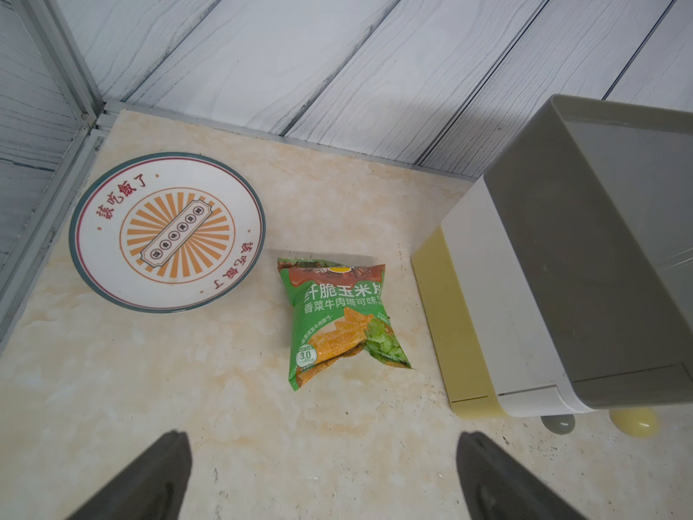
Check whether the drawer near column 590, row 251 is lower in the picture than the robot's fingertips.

no

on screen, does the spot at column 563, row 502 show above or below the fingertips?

below

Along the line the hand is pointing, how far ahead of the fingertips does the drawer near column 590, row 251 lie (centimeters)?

11 cm

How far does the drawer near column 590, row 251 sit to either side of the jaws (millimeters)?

right: 176 mm

